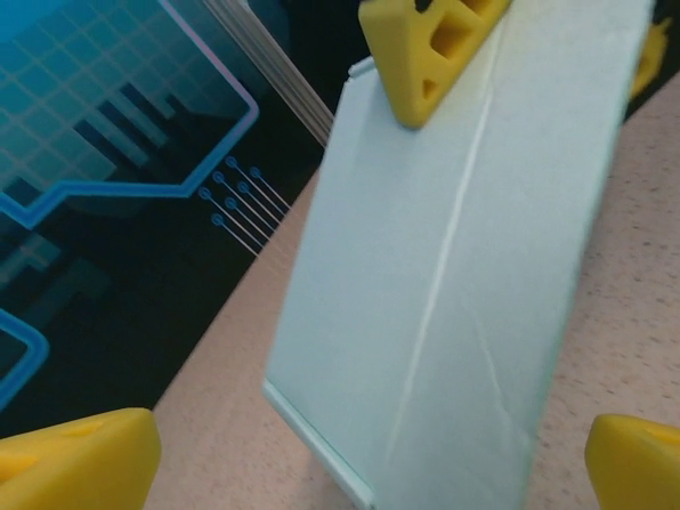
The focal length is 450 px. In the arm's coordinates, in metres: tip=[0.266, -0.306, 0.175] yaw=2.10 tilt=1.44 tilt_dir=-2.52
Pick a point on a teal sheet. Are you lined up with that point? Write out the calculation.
Teal sheet: pixel (429, 299)
Where the gripper would land if it went straight down: (451, 501)
Offset right in the image ≈ 0.013 m (measured in the arm's xy plane; from this camera angle, the point appears left of the landing spot)
Offset up in the image ≈ 0.044 m
Image right, in the arm's axes = (cos(yaw), sin(yaw)) = (cos(2.10), sin(2.10)) = (-0.505, 0.863)
Image up, in the arm's axes = (-sin(yaw), cos(yaw)) = (-0.863, -0.505)
Move = offset right × image right + offset up × image up = 0.013 × (-0.505, 0.863) + 0.044 × (-0.863, -0.505) = (-0.045, -0.011) m
Goal = tip + move = (0.266, -0.306) + (-0.045, -0.011) = (0.221, -0.317) m
Distance to move = √((-0.045)² + (-0.011)²) = 0.046 m
Lined up (within 0.02 m)? 0.046 ≥ 0.02, so no
